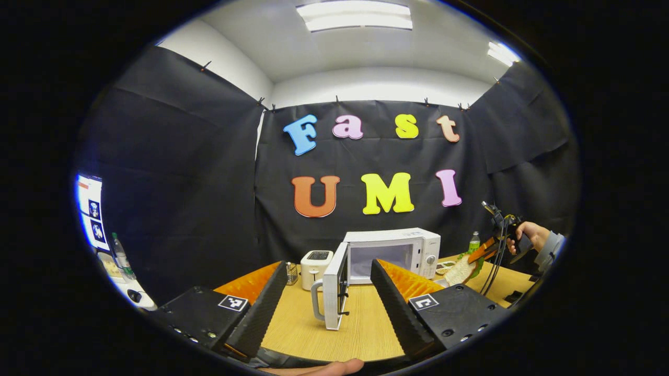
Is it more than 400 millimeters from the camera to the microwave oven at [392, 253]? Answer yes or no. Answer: Yes.
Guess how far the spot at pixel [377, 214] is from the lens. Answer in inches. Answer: The spot at pixel [377, 214] lies at roughly 40.1 inches from the camera.
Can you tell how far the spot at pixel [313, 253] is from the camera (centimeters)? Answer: From where the picture was taken, the spot at pixel [313, 253] is about 68.6 centimeters away.
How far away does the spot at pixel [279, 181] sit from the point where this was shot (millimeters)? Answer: Measured from the camera, the spot at pixel [279, 181] is 1048 millimeters away.
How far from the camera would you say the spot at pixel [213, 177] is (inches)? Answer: The spot at pixel [213, 177] sits 28.6 inches from the camera.
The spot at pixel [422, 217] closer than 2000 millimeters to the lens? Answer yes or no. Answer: Yes.
